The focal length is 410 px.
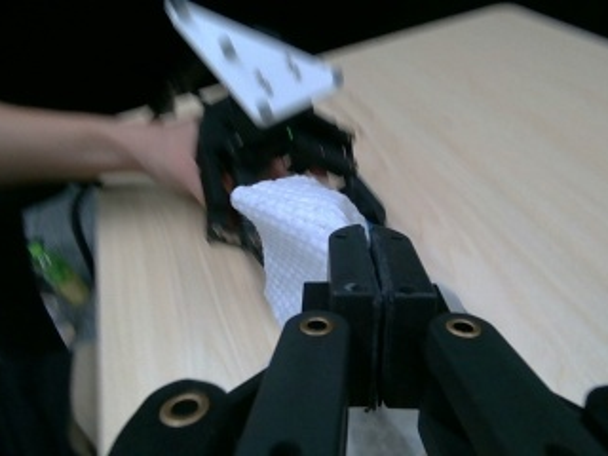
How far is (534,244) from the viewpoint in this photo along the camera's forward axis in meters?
0.287

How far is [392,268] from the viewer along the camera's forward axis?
0.082 meters

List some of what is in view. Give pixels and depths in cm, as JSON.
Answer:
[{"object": "white tissue", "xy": [297, 236], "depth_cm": 13.1}]

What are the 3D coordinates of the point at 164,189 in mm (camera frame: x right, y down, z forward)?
(-132, -37, 399)

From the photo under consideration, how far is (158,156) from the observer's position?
1.039ft

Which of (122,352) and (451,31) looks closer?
(122,352)

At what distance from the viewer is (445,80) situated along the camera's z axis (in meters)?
0.470

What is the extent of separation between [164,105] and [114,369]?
37.4cm

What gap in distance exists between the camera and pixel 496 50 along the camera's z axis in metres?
0.508

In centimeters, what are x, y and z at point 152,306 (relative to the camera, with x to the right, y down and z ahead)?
(-10.8, 5.7, 30.0)

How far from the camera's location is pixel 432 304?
0.073m

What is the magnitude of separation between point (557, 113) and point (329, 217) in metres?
0.380

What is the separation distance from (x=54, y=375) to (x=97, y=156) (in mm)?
198

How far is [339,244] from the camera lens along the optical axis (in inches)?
3.69

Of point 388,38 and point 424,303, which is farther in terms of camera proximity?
point 388,38

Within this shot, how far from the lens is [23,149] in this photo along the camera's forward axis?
0.328m

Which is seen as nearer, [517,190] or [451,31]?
[517,190]

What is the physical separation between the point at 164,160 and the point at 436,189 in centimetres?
21.9
